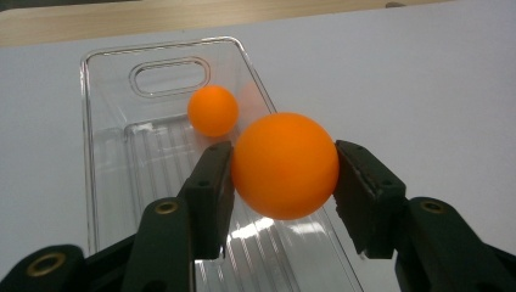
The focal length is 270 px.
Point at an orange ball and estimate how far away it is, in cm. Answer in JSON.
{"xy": [284, 166], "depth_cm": 7.3}
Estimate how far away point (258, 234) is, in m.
0.189
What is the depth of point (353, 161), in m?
0.082
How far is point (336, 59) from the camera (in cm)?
30.4
